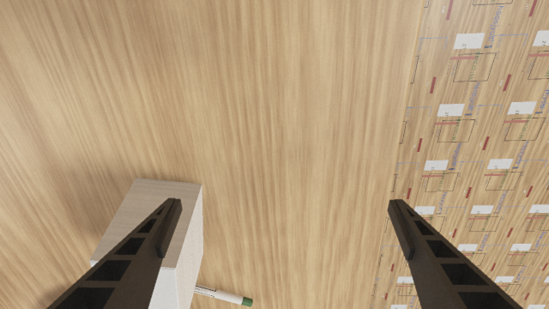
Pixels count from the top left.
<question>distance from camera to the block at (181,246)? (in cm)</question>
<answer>24.7</answer>
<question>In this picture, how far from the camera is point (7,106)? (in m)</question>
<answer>0.266</answer>
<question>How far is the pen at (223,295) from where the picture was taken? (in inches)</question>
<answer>15.2</answer>
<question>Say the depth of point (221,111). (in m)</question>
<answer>0.263</answer>
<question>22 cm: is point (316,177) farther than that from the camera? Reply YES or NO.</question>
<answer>YES</answer>
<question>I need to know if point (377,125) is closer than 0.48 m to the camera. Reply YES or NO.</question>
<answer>YES</answer>
